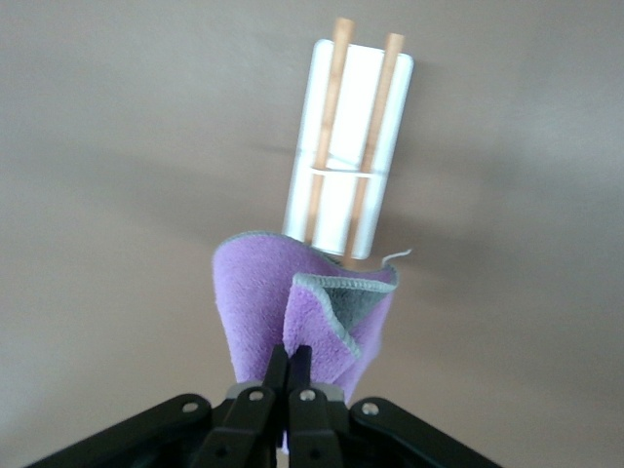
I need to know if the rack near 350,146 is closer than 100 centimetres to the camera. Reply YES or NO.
YES.

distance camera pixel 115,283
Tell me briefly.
Approximately 54.3 centimetres.

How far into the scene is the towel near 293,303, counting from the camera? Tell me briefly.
Roughly 21.7 centimetres.

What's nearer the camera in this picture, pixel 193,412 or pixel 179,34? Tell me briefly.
pixel 193,412

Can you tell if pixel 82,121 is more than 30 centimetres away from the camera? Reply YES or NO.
YES.

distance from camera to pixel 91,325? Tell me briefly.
Roughly 57.2 centimetres.

